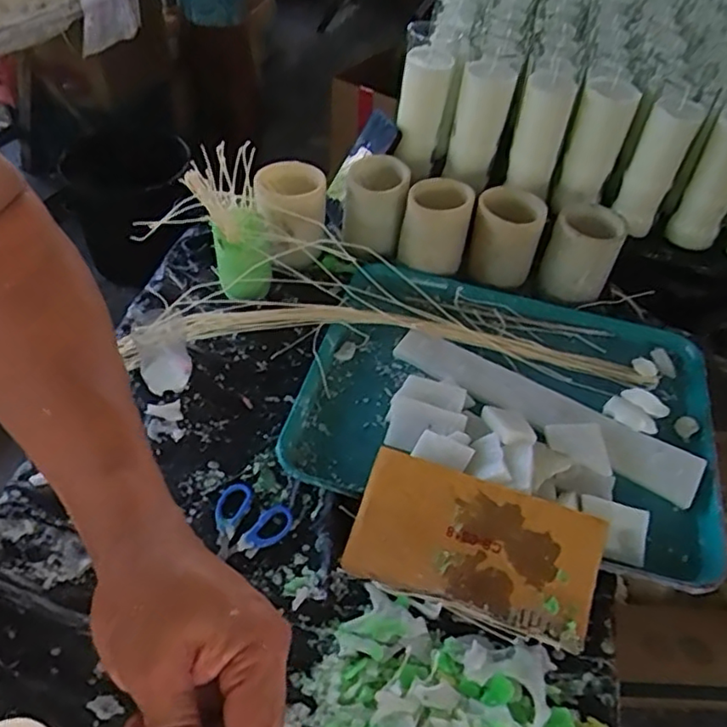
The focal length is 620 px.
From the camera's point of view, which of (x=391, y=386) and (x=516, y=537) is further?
(x=391, y=386)

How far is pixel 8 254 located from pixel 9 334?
0.050 meters

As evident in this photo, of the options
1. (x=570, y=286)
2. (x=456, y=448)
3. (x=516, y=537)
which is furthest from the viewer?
(x=570, y=286)

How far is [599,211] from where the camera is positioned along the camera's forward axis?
2.585 ft

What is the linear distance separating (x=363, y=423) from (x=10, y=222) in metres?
0.412

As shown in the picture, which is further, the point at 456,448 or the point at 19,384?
the point at 456,448

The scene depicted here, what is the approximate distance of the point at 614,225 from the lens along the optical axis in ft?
2.537

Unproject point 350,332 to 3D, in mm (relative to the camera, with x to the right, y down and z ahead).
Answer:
(-16, -39, 773)

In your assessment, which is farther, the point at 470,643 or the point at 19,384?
the point at 470,643

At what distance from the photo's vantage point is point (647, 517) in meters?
0.607

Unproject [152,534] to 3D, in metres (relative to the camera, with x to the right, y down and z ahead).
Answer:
(-0.102, 0.082, 0.298)

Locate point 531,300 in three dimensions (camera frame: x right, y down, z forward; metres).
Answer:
(0.220, -0.083, 0.813)

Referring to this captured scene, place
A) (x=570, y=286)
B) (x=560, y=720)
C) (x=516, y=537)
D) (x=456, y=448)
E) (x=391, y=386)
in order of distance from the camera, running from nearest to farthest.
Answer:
1. (x=560, y=720)
2. (x=516, y=537)
3. (x=456, y=448)
4. (x=391, y=386)
5. (x=570, y=286)

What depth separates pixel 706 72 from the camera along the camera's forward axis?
2.712 feet

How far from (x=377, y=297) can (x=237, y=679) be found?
1.834 ft

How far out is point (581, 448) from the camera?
0.651m

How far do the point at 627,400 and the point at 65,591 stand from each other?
60.5 cm

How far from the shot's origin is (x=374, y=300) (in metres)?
0.783

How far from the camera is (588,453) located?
649mm

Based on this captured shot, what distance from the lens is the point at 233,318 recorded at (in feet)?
2.512

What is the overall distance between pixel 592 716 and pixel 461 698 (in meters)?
0.110

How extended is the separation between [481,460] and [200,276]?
0.477 m

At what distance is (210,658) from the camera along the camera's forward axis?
278 mm
